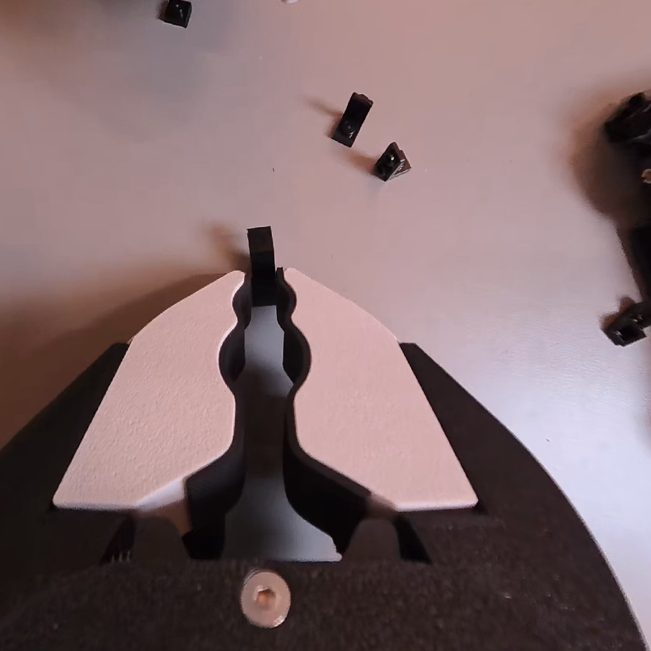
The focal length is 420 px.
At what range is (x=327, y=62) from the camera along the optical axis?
6.12 inches

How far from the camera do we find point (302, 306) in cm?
10.8

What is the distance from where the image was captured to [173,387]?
3.20 inches

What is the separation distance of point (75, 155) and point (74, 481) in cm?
12.4

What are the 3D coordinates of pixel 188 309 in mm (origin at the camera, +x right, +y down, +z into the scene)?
(-35, -4, 103)

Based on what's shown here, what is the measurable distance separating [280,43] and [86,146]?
82 millimetres

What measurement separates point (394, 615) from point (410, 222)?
0.130m

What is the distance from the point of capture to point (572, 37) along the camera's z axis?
174 mm

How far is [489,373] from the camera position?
16.1 centimetres

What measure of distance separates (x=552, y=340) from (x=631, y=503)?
0.201 feet

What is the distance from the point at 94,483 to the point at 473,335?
13.3cm

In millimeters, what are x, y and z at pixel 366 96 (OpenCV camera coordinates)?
(13, -79, 144)

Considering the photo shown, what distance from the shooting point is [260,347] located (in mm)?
146

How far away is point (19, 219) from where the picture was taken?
132 millimetres

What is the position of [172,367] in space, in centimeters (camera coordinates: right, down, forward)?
(-3.3, 0.9, 8.5)

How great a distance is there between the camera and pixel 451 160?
162 millimetres

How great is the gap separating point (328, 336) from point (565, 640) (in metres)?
0.061

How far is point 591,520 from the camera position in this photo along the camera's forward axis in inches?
6.48
